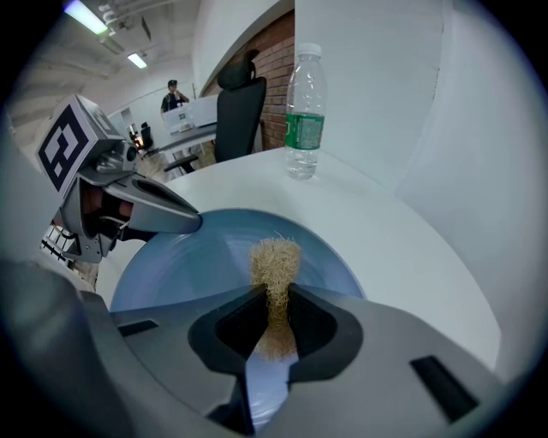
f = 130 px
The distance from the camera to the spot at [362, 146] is 24.7 cm.
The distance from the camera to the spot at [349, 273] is 9.8 cm.
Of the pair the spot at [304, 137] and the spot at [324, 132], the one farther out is the spot at [324, 132].
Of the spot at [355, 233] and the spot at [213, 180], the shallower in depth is the spot at [355, 233].
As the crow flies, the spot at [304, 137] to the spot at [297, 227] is 14.5 cm.
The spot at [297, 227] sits 13.4 cm from the camera.
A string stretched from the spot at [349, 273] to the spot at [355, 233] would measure 8.3 cm.
